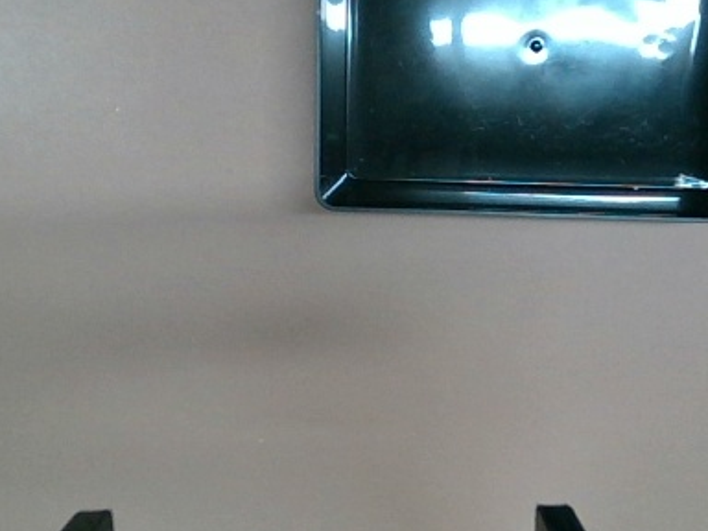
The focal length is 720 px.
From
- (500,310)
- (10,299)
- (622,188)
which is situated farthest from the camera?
(10,299)

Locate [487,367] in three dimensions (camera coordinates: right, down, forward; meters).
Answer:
(0.119, 0.091, 0.631)

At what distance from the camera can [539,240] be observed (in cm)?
60.0

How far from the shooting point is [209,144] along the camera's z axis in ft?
2.02

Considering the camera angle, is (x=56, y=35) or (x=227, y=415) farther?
(x=227, y=415)

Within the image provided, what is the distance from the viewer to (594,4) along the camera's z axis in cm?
55.3

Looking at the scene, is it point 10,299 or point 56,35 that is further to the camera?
point 10,299

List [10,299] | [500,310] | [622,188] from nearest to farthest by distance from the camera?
1. [622,188]
2. [500,310]
3. [10,299]

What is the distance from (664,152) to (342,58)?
27.3 centimetres

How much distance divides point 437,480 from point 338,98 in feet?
1.17

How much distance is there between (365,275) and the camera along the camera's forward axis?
0.62 metres

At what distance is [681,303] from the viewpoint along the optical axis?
59.7 cm

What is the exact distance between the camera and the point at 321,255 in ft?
2.05

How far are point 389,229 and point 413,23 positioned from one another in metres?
0.17

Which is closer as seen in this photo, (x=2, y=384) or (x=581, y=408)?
(x=581, y=408)

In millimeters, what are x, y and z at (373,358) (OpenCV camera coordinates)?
(18, 84, 642)

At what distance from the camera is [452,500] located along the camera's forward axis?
26.18 inches

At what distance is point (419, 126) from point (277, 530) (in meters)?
0.41

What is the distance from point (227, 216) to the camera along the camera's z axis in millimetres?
628

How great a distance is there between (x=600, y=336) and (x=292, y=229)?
283 mm

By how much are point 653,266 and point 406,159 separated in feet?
0.74

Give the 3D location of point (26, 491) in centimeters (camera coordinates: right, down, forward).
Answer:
(-32.7, 22.6, 72.0)

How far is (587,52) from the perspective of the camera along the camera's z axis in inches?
22.11
